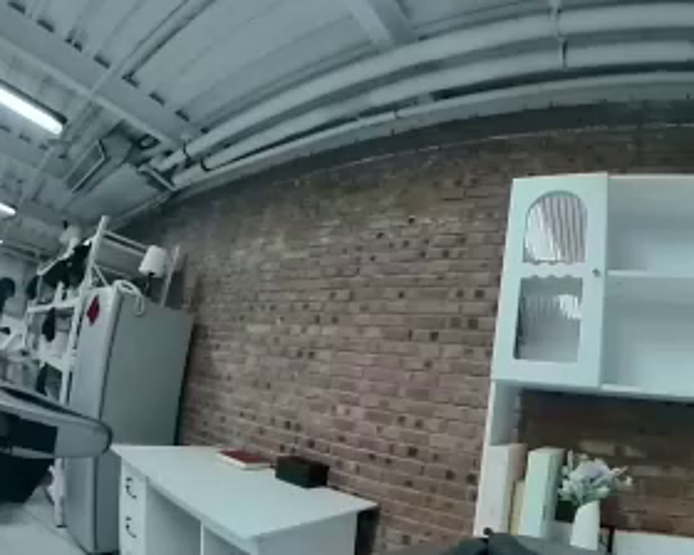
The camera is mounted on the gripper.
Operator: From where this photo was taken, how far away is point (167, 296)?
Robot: roughly 302.2 centimeters
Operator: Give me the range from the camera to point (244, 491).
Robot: roughly 135.6 centimeters
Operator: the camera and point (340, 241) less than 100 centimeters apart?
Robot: no
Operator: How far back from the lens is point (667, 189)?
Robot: roughly 84.7 centimeters
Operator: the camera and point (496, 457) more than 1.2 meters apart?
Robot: no
